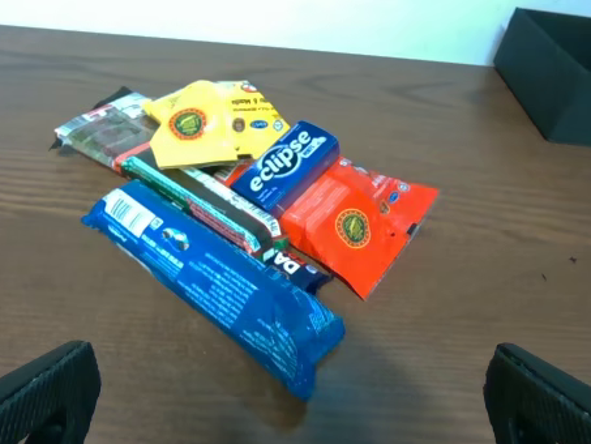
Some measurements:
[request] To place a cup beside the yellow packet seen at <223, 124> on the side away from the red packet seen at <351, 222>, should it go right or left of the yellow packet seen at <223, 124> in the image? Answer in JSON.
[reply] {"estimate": "left"}
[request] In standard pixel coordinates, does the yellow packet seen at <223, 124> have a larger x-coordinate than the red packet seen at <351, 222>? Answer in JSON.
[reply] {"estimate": "no"}
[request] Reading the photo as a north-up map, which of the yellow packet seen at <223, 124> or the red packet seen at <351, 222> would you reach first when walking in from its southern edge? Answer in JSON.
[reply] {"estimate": "the red packet"}
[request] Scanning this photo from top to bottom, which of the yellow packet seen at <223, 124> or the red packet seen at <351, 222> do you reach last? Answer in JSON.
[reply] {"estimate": "the red packet"}
